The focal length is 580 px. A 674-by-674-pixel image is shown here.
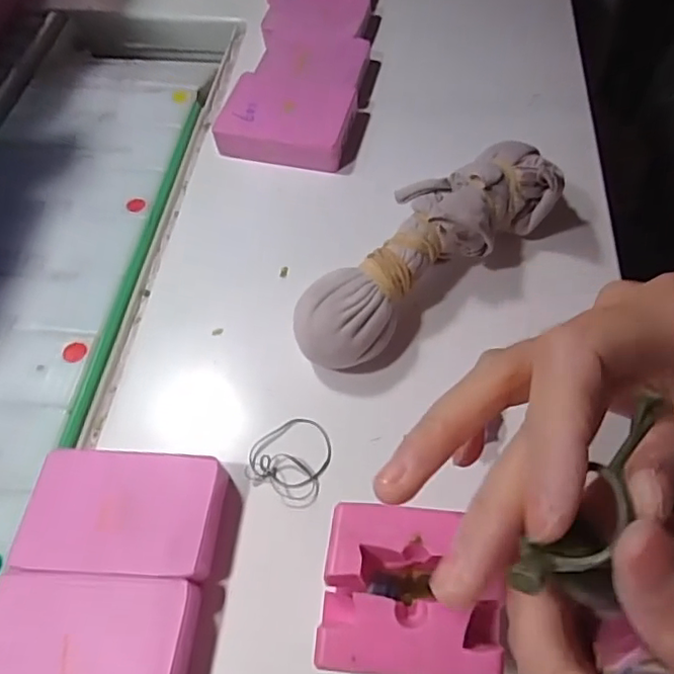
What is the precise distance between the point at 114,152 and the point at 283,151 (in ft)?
0.339

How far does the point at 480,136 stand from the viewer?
0.372 metres

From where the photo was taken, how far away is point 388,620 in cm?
17.0

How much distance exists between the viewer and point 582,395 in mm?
128

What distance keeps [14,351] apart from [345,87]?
24.2 centimetres

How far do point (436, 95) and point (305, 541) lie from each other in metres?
0.298

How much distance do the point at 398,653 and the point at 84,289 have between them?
0.241m

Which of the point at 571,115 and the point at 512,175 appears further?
the point at 571,115

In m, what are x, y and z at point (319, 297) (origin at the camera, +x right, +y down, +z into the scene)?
(-0.007, -0.019, 0.273)

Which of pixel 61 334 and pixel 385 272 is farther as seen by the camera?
pixel 61 334

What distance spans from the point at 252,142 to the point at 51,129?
0.426 ft

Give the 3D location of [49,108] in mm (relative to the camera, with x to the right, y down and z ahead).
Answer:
(-183, -148, 392)

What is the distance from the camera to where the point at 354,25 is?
404 millimetres

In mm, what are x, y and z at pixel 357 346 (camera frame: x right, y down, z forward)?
(11, 4, 268)

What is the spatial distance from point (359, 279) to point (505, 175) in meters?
0.097

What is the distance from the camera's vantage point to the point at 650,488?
0.407 feet

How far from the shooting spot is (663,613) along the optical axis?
115 millimetres

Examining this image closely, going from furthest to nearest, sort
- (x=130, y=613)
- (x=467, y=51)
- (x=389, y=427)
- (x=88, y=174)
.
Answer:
(x=467, y=51), (x=88, y=174), (x=389, y=427), (x=130, y=613)

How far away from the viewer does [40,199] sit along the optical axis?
1.159 feet

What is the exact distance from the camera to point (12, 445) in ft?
0.906

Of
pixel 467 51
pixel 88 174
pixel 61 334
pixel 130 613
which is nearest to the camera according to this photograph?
pixel 130 613

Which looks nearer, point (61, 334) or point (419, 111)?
point (61, 334)

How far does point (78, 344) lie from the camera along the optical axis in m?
0.300
